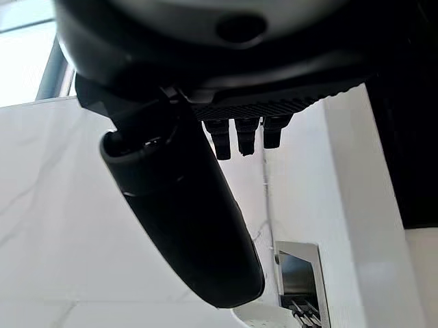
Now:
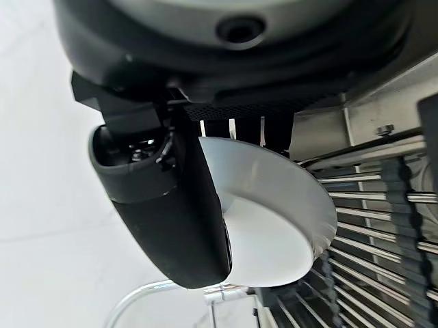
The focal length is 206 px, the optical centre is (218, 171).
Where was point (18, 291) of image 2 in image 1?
out of view
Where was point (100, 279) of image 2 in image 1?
out of view
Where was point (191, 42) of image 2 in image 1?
on the gripper
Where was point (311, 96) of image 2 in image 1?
on the gripper
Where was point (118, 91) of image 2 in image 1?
on the gripper
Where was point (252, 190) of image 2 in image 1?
out of view
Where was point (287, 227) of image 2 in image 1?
out of view
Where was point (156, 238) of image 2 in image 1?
on the gripper
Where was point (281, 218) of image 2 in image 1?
out of view
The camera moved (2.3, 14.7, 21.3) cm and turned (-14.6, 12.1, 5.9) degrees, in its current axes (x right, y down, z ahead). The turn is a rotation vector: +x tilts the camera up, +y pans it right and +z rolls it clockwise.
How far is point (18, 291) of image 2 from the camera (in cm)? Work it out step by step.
Same point in image 1: out of view, so can't triangulate
Depth ≈ 44.0 cm
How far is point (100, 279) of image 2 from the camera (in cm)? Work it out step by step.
Same point in image 1: out of view, so can't triangulate
Depth ≈ 46.0 cm
